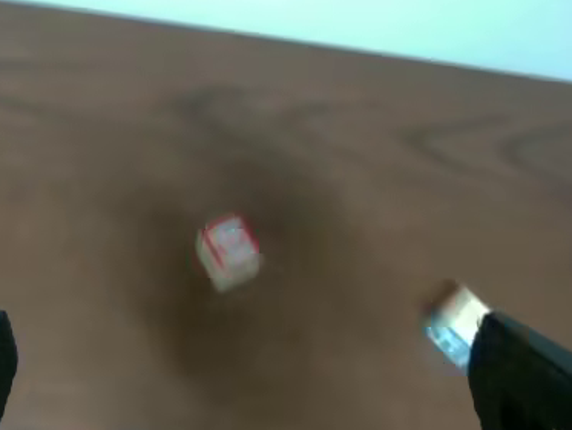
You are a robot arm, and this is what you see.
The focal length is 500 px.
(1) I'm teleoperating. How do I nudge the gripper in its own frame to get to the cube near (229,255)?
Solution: Left: 0.6 centimeters; down: 12.5 centimeters; forward: 19.4 centimeters.
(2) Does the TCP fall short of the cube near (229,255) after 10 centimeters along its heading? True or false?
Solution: True.
